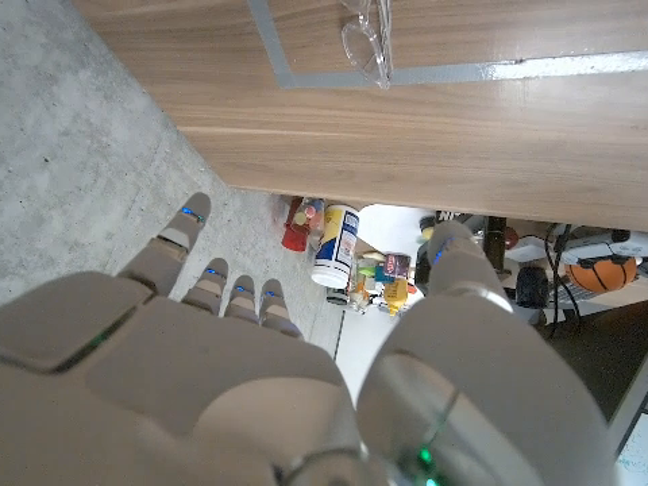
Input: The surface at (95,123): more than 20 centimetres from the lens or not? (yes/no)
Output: Yes
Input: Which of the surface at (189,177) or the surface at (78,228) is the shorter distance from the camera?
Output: The surface at (78,228)
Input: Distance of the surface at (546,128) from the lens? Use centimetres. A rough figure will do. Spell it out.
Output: Thirty-three centimetres
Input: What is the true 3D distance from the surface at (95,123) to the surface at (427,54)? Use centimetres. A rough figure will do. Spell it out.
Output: Thirty-nine centimetres
